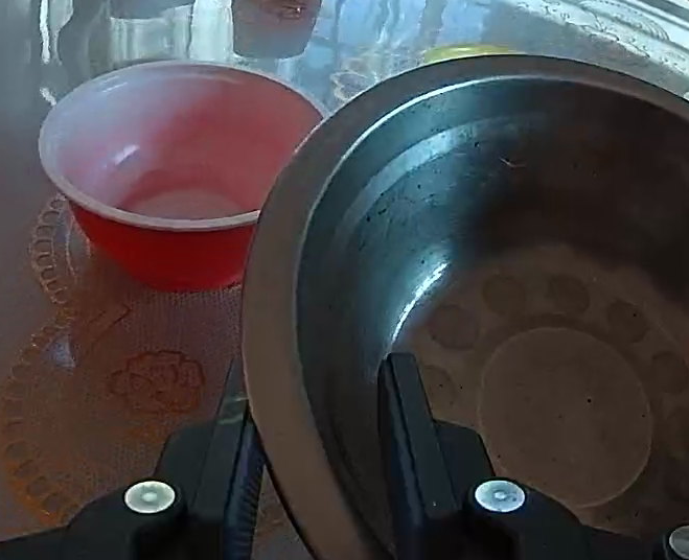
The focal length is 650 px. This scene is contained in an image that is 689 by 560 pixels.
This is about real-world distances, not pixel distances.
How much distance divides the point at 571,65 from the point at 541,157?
0.095 ft

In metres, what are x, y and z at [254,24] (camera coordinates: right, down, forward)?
(-0.065, -0.185, 0.436)

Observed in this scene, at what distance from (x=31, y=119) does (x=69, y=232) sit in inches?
3.93

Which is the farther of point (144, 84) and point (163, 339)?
point (144, 84)

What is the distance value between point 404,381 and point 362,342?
4.6cm

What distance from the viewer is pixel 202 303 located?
0.241 metres

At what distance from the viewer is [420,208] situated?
6.53 inches

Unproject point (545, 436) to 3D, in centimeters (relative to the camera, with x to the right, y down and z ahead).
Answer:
(5.4, 4.3, 16.4)

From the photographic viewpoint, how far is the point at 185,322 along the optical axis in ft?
0.766

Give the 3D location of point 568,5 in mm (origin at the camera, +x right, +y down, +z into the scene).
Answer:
(242, -285, 608)

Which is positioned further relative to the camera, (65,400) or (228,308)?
(228,308)

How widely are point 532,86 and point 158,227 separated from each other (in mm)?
118

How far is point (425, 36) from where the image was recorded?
18.47 inches

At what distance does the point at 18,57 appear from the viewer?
14.07 inches

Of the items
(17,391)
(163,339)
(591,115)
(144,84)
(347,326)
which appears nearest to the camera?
(347,326)

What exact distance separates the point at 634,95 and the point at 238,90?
6.61 inches

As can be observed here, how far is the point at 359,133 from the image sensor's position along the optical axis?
0.469 ft

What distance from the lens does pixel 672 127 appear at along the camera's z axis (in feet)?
0.564

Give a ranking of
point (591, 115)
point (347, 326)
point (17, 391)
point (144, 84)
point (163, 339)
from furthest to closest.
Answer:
point (144, 84), point (163, 339), point (17, 391), point (591, 115), point (347, 326)

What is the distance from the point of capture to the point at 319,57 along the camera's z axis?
411 mm

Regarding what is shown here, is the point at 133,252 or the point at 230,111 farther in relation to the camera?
the point at 230,111

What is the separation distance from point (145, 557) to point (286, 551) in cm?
11.3

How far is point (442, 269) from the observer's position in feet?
0.585
